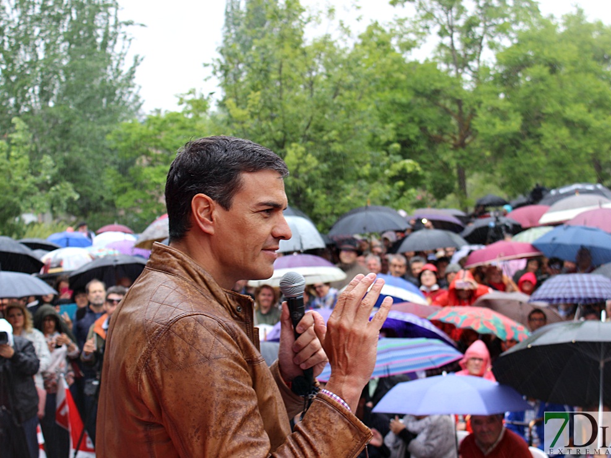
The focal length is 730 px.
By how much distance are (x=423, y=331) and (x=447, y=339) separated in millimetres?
339

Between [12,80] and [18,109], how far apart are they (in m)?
1.30

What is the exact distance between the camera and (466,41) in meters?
30.1

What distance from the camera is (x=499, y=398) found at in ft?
16.8

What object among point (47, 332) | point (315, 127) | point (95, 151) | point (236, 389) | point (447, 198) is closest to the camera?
point (236, 389)

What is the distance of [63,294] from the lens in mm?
11080

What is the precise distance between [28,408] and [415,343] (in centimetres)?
383

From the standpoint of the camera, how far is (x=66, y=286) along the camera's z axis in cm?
1142

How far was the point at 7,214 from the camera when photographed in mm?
22043

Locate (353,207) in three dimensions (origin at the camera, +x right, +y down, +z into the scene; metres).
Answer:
(0.96, -0.43, 14.50)

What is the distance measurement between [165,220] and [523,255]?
5457 millimetres

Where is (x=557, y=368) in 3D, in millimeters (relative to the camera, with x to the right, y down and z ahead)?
(1735, 961, 4992)

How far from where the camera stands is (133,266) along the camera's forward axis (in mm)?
9894

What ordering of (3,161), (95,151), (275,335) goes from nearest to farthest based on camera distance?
(275,335) < (3,161) < (95,151)

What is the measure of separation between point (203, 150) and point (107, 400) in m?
0.70

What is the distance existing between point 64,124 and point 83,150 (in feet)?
4.27

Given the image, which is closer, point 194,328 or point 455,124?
point 194,328

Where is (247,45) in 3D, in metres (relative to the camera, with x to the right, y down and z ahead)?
(-2.27, -7.25, 28.68)

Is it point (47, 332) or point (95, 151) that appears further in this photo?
point (95, 151)

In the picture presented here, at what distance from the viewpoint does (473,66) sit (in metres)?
30.8

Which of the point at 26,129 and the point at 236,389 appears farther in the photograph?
the point at 26,129

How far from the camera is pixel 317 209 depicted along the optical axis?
1381 cm

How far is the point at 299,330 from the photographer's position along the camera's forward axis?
2248 mm
